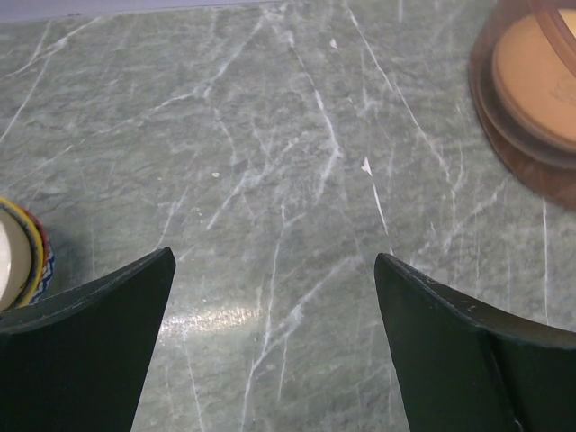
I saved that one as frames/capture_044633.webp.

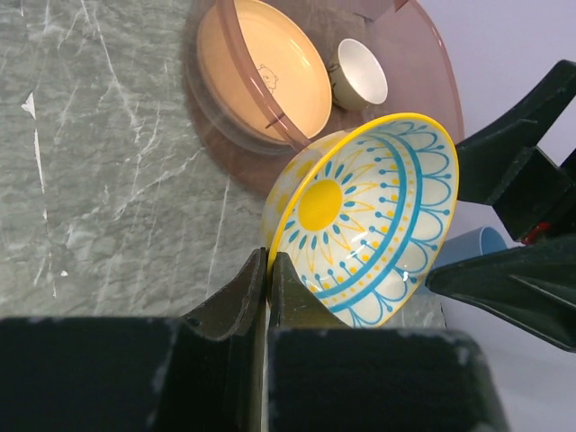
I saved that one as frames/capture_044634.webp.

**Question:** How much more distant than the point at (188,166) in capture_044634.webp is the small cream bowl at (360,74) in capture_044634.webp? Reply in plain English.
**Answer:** Subtracting the depth of the point at (188,166) in capture_044634.webp from that of the small cream bowl at (360,74) in capture_044634.webp gives 14.8 cm.

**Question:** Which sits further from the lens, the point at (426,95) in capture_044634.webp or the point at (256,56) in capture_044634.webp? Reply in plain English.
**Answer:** Between the point at (256,56) in capture_044634.webp and the point at (426,95) in capture_044634.webp, the more distant from the lens is the point at (426,95) in capture_044634.webp.

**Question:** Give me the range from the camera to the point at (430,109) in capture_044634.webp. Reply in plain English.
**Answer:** The camera sees the point at (430,109) in capture_044634.webp at a depth of 57.4 cm.

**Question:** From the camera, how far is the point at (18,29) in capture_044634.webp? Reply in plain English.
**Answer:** The point at (18,29) in capture_044634.webp appears at a camera distance of 33.8 cm.

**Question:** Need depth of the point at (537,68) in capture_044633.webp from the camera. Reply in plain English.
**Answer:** Seen from the camera, the point at (537,68) in capture_044633.webp lies at a depth of 43.1 cm.

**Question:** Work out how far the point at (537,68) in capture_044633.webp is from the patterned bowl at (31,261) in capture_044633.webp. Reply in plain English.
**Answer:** The distance from the point at (537,68) in capture_044633.webp to the patterned bowl at (31,261) in capture_044633.webp is 58.5 cm.

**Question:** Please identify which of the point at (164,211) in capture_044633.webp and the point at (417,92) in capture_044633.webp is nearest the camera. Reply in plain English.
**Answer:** Out of the point at (164,211) in capture_044633.webp and the point at (417,92) in capture_044633.webp, closest to the camera is the point at (164,211) in capture_044633.webp.

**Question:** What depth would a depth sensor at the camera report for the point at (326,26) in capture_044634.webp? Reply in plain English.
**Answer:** The z-distance from the camera to the point at (326,26) in capture_044634.webp is 65.5 cm.

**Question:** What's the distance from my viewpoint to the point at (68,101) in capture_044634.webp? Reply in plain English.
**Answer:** In camera coordinates, the point at (68,101) in capture_044634.webp has a depth of 35.0 cm.

